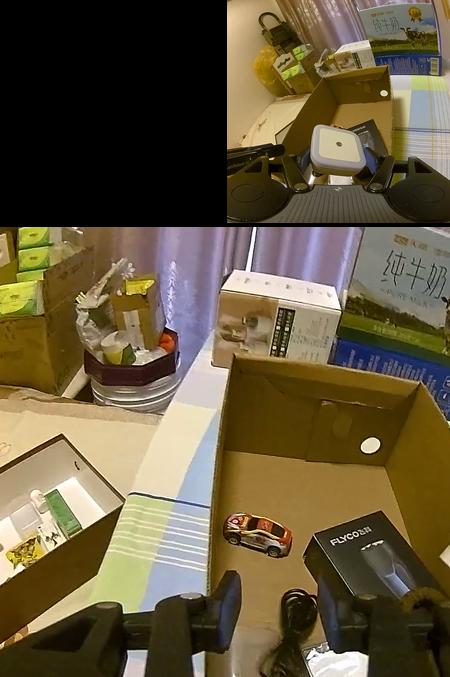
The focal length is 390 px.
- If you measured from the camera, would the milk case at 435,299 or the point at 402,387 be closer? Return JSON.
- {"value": "point at 402,387"}
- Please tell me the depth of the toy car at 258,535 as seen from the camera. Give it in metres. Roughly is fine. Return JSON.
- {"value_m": 0.35}
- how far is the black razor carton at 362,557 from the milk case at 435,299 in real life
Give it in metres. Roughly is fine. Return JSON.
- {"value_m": 0.39}
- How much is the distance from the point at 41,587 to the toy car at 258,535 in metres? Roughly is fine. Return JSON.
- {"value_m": 0.38}
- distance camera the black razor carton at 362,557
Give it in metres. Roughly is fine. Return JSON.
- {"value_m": 0.30}
